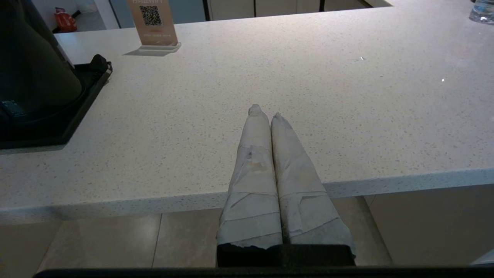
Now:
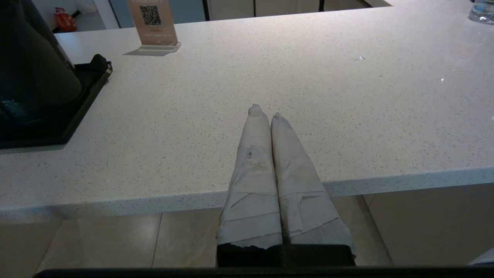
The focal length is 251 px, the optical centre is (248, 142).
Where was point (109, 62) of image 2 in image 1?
[109, 63]
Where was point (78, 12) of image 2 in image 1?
[79, 12]
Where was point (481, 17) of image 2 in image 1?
[482, 18]
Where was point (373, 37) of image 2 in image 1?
[374, 37]
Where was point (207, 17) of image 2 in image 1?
[207, 18]
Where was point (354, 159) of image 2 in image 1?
[354, 160]
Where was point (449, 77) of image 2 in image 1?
[449, 77]
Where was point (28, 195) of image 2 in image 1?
[28, 195]
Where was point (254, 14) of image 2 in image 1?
[255, 14]
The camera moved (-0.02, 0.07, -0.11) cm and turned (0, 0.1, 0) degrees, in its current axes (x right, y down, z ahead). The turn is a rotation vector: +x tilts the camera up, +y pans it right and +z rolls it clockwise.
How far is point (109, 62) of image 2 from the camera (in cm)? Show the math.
In image 1: (109, 63)
Lens distortion: small
Corrected for the turn = (109, 63) rotated by (0, -0.1, 0) degrees = (108, 63)
Parallax in x = 108 - 109 = -1 px, too small to triangulate
Depth by eye ~ 52.0 cm
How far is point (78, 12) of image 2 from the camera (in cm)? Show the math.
In image 1: (79, 12)
Lens distortion: small
Corrected for the turn = (79, 12) rotated by (0, -0.1, 0) degrees = (78, 12)
Parallax in x = 78 - 78 = 0 px, too small to triangulate
Depth by eye ~ 341.5 cm
